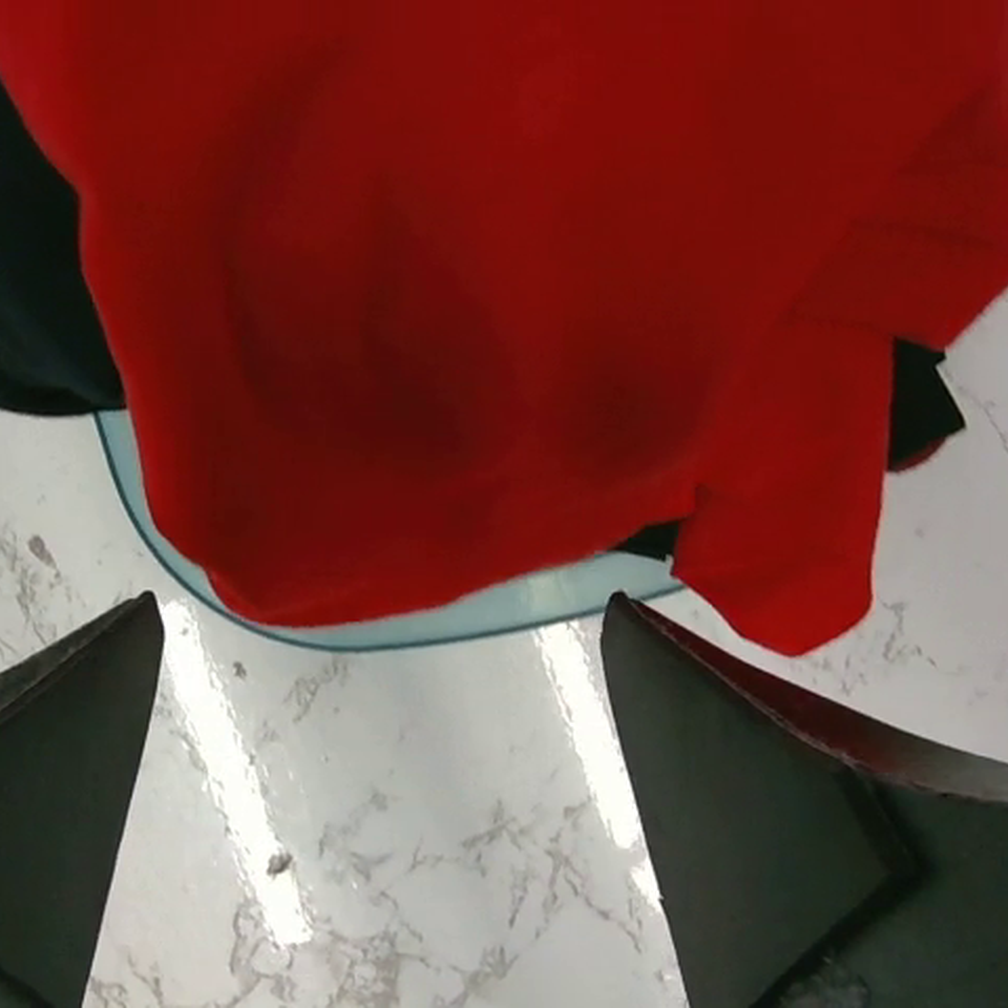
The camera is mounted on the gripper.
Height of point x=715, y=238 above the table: 7.8 inches
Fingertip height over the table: 7.0 inches
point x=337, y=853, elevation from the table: 0.0 inches
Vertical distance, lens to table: 12.8 inches
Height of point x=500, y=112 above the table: 8.0 inches
